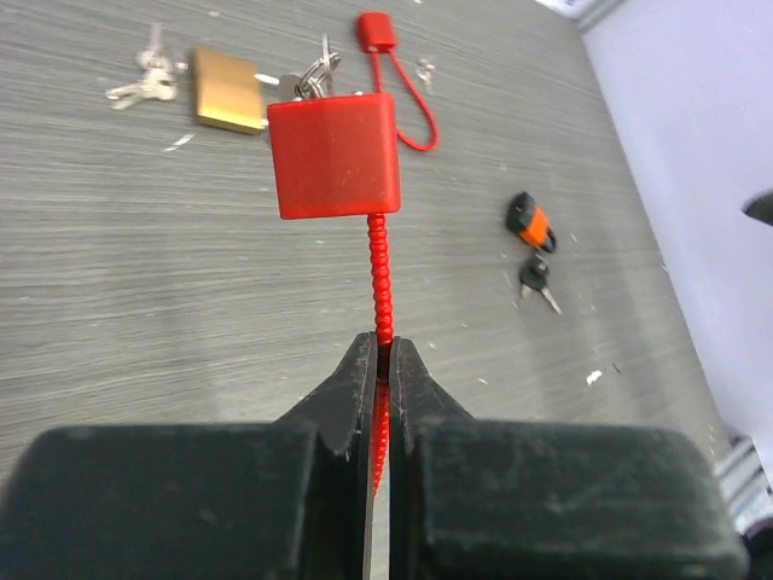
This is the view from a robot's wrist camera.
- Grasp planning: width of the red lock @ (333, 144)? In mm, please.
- about 32 mm
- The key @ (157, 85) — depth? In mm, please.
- about 309 mm
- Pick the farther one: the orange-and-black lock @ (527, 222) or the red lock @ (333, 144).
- the orange-and-black lock
